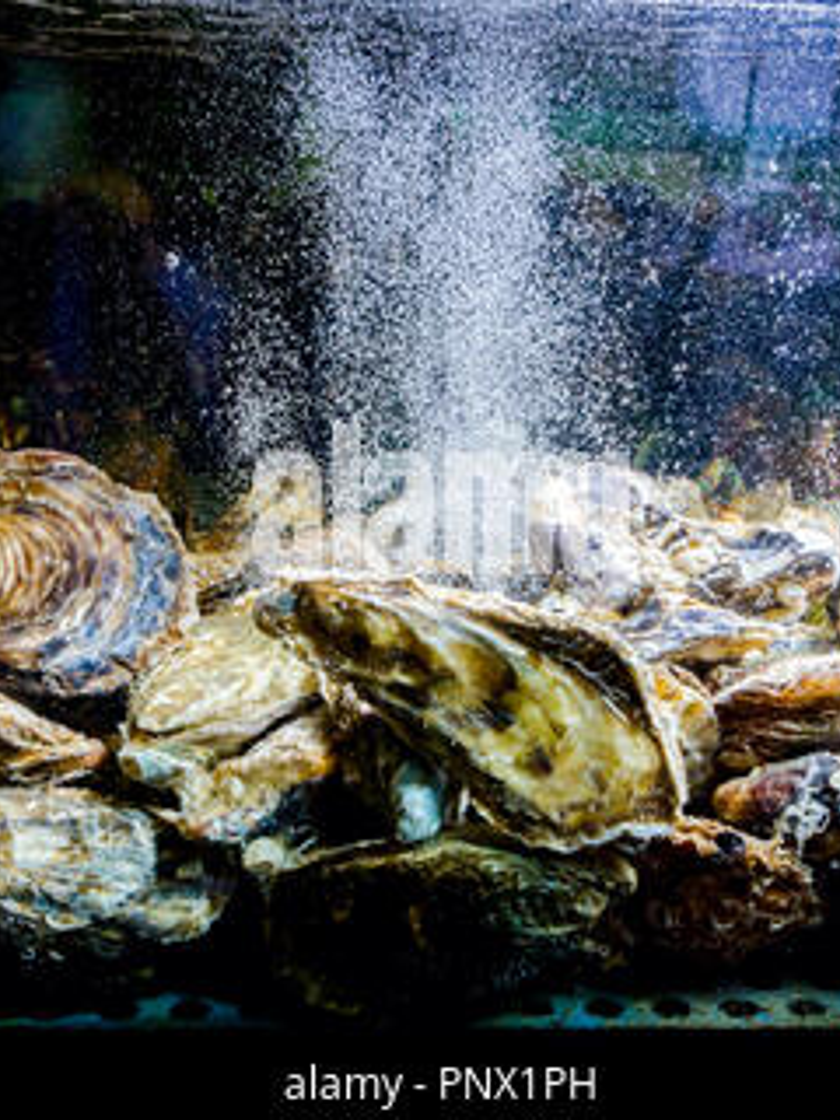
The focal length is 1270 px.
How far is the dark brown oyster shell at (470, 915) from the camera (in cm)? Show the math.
Endpoints: (263, 929), (631, 894)
Physical span ≈ 9.5 cm
Span in the image = √((631 − 263)² + (929 − 894)²) = 370 px
Depth = focal length × physical span / span in the image = 1270 × 9.5 / 370 = 32.6 cm
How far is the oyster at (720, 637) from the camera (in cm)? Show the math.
Endpoints: (614, 623), (825, 645)
Physical span ≈ 7.7 cm
Span in the image = √((825 − 614)² + (645 − 623)²) = 212 px
Depth = focal length × physical span / span in the image = 1270 × 7.7 / 212 = 46.1 cm
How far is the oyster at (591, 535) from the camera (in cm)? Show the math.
Endpoints: (589, 461), (589, 608)
Physical span ≈ 6.2 cm
Span in the image = 608 − 461 = 147 px
Depth = focal length × physical span / span in the image = 1270 × 6.2 / 147 = 53.6 cm
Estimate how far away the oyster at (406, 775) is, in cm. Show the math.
Endpoints: (335, 694), (446, 831)
Physical span ≈ 4.8 cm
Span in the image = √((446 − 335)² + (831 − 694)²) = 176 px
Depth = focal length × physical span / span in the image = 1270 × 4.8 / 176 = 34.6 cm
